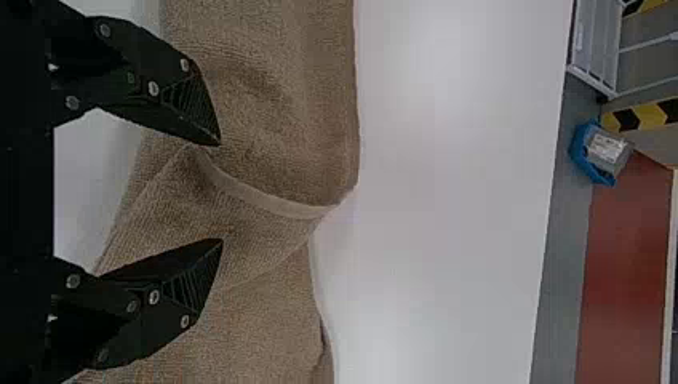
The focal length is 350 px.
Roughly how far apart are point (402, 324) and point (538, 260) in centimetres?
18.5

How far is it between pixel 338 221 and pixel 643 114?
2.117 metres

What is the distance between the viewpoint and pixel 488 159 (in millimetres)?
352

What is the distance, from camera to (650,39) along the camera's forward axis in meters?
1.763

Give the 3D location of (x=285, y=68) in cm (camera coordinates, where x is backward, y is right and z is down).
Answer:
(-24.2, -4.1, -8.5)

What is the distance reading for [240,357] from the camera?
0.234 metres

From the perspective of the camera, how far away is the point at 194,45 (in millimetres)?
216

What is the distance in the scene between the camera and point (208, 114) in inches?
6.73

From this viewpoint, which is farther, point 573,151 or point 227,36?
point 573,151

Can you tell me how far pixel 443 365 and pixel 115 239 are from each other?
0.282 m

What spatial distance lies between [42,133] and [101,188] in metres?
0.128

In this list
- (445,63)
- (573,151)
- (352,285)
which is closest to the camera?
(352,285)

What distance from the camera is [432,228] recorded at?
31.6 centimetres

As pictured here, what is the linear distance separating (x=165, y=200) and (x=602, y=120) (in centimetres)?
228.6

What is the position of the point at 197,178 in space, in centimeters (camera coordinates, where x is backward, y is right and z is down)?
(-21.0, -8.9, -0.7)

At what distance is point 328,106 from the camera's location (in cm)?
26.0

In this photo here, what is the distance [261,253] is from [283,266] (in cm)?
2.7

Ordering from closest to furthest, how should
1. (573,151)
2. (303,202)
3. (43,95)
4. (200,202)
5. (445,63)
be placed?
(43,95)
(200,202)
(303,202)
(445,63)
(573,151)

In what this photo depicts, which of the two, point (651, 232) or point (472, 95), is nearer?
point (472, 95)

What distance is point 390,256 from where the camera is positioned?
0.966 ft

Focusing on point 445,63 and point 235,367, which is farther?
point 445,63

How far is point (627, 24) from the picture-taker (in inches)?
73.73

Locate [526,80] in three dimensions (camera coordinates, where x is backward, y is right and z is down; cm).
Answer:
(-38.5, 20.4, -12.2)
